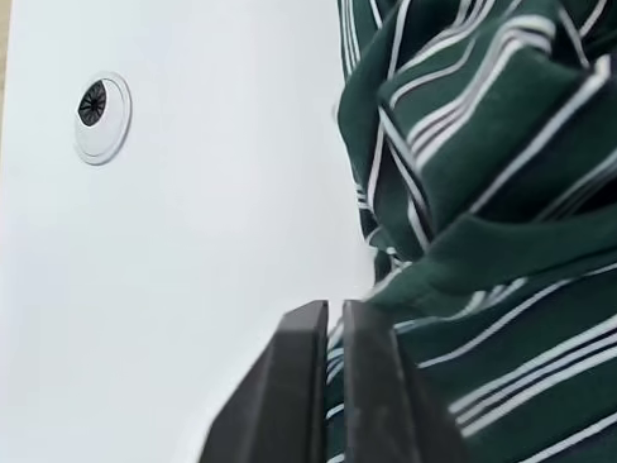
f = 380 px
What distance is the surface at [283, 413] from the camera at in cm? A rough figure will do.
6 cm
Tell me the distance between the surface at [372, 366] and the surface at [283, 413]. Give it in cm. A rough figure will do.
2 cm
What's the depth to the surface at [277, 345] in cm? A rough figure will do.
7 cm
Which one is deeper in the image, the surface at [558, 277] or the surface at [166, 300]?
the surface at [166, 300]
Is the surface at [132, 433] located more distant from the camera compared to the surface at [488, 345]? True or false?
true
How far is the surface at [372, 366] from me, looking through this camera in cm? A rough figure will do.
7 cm
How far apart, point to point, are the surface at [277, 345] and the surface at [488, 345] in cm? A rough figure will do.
7 cm
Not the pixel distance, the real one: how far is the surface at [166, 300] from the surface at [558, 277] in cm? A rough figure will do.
19 cm
